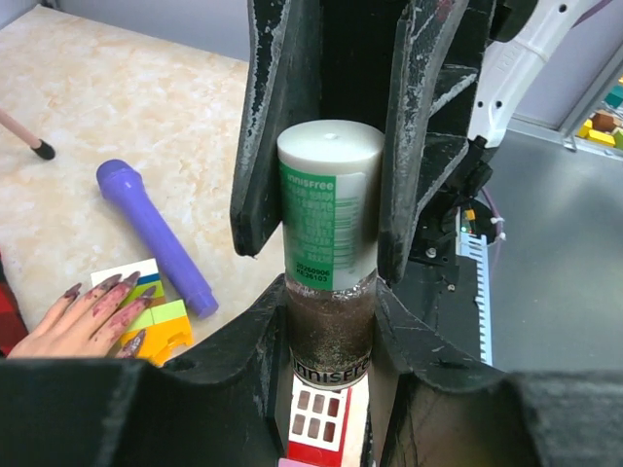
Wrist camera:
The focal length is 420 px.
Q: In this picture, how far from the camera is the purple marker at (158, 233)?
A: 478 mm
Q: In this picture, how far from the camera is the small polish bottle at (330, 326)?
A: 101 mm
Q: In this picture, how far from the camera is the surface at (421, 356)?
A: 79 mm
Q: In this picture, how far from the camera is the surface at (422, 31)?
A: 87 mm
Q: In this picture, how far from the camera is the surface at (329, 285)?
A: 95 mm
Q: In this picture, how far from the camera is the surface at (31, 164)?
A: 555 mm
